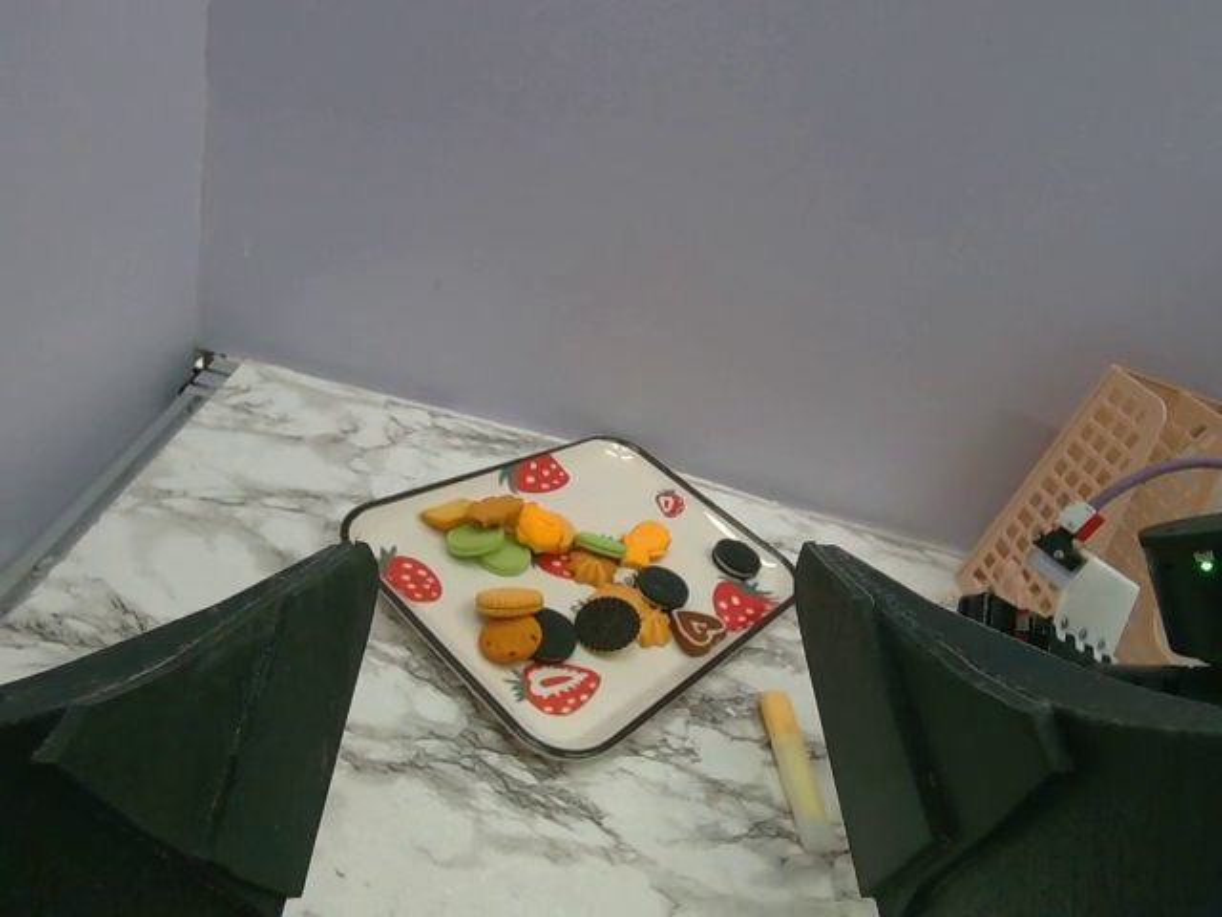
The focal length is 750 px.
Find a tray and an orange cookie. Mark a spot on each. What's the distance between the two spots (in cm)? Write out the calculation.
Tray: at (600, 482), depth ≈ 74.3 cm
Orange cookie: at (510, 640), depth ≈ 51.1 cm
Gap across the image ≈ 11.8 cm
Depth gap = 74.3 - 51.1 = 23.2 cm
Total distance = sqrt(gap across the image^2 + depth gap^2) = sqrt(11.8^2 + 23.2^2) = 26.0 cm
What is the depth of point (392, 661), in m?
0.487
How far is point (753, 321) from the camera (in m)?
0.730
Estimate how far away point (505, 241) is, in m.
0.683
